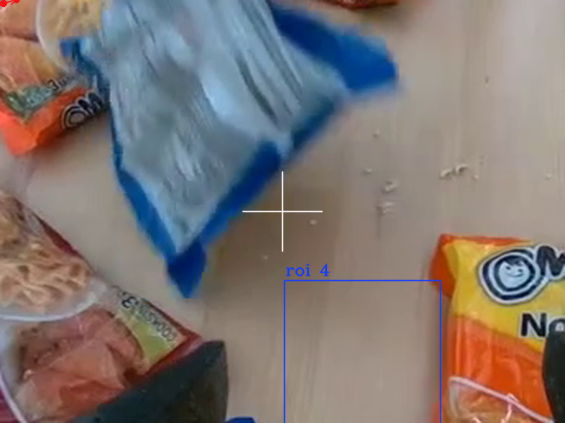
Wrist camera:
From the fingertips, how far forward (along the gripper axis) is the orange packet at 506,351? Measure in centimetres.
Something like 5.1cm.
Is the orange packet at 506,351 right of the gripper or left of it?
That's right.
